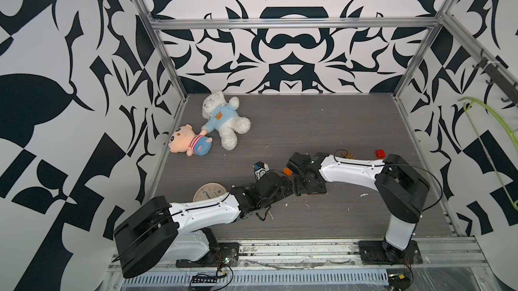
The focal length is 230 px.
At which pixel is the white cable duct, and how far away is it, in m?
(350, 276), 0.720 m
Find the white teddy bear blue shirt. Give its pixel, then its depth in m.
(229, 123), 1.018 m
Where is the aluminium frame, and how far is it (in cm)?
(253, 254), 76.3 cm
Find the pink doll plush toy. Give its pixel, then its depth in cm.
(199, 144), 94.5 cm
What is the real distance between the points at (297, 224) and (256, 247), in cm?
16.1
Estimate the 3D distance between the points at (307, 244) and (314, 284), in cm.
11.5
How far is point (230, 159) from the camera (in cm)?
97.6
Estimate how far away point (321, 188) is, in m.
0.810
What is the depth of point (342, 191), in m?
0.900
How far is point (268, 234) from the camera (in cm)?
80.1
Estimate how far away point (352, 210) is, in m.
0.852
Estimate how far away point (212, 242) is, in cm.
65.7
